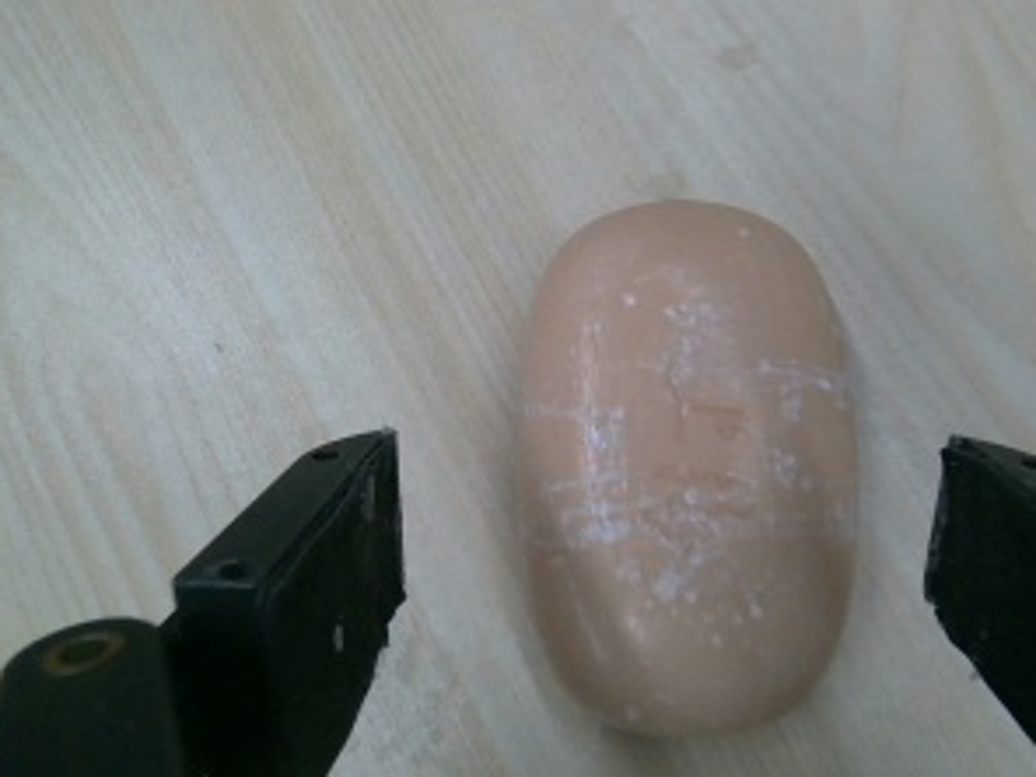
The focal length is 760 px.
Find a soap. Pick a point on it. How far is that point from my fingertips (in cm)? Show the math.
Where the fingertips would meet: pixel (650, 463), depth ~ 11.2 cm
Soap: pixel (687, 418), depth ~ 12.3 cm
Ahead = object depth - fingertip depth = 12.3 - 11.2 = 1.1 cm
Right of the fingertips ~ 0.7 cm
Down from the fingertips ~ -0.7 cm
Straight-line distance = sqrt(ahead**2 + right**2 + down**2) = sqrt(1.1**2 + 0.7**2 + (-0.7)**2) = 1.5 cm
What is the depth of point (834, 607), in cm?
12.5
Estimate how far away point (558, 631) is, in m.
0.12
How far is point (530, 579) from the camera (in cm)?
12.8
